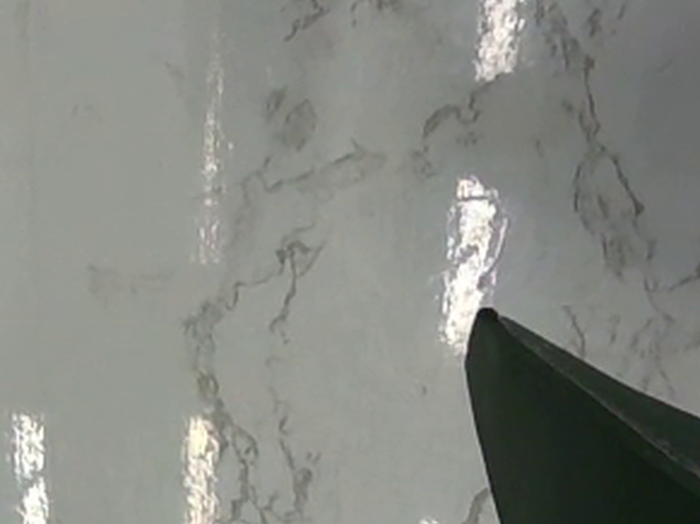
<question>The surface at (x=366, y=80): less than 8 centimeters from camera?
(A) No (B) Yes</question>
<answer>(A)</answer>
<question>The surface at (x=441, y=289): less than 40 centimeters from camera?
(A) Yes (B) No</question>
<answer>(A)</answer>
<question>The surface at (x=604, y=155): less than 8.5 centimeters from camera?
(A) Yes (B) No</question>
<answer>(B)</answer>
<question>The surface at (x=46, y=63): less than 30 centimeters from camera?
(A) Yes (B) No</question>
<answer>(A)</answer>
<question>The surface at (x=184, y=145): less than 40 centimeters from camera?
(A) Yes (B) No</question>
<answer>(A)</answer>
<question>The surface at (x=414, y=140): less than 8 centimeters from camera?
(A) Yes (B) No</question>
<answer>(B)</answer>
